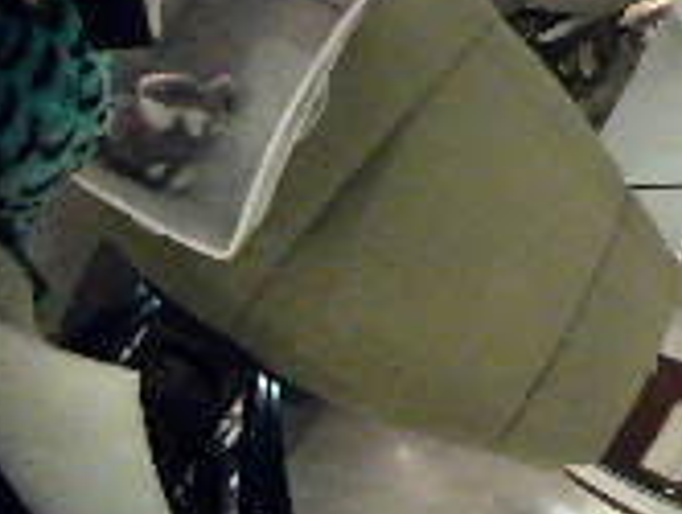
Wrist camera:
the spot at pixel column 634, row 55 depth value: 262.8 cm
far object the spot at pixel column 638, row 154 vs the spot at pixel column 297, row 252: the spot at pixel column 638, row 154
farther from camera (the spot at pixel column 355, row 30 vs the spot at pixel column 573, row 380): the spot at pixel column 573, row 380
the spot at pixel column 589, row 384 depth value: 62.9 cm
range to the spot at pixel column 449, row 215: 48.0 cm
